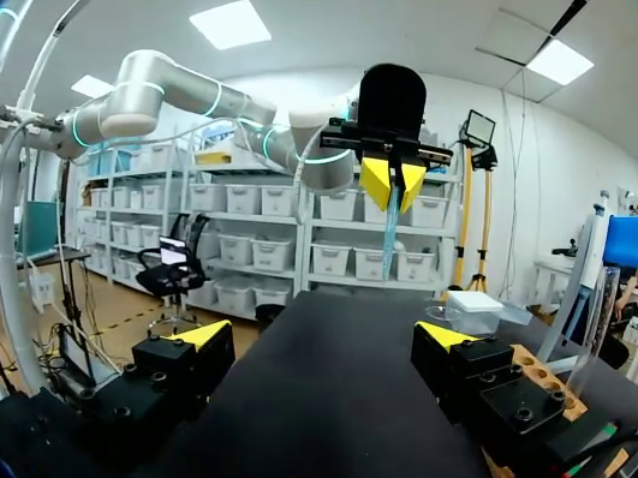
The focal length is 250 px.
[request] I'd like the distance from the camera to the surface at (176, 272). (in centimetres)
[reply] around 156.0 cm
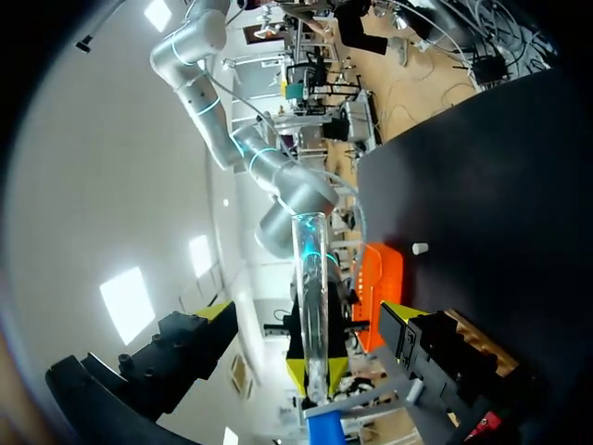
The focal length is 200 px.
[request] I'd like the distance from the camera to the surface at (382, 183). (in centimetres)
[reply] around 49.2 cm
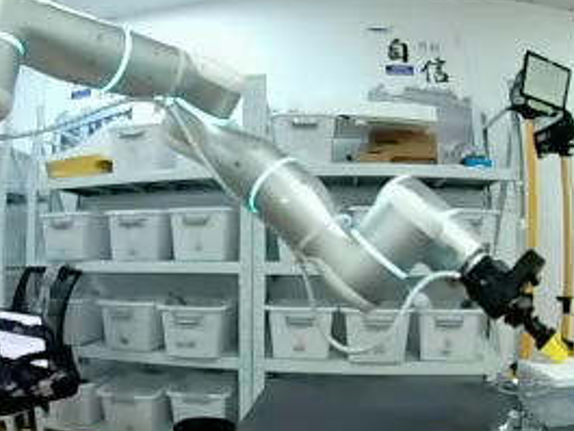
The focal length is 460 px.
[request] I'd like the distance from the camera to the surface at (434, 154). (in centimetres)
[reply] around 211.1 cm
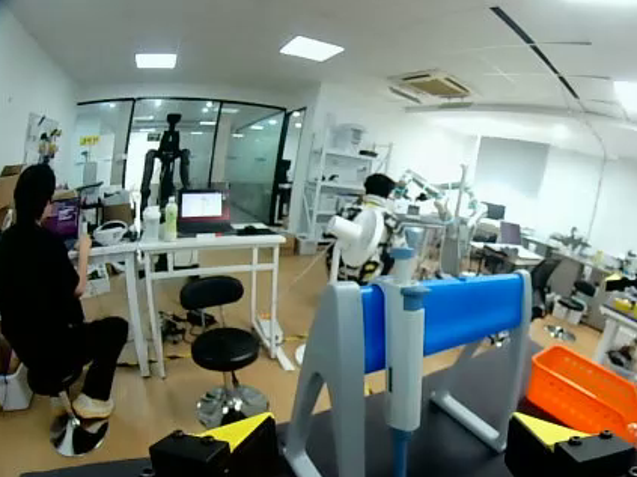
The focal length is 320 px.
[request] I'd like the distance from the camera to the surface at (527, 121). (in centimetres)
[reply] around 364.6 cm
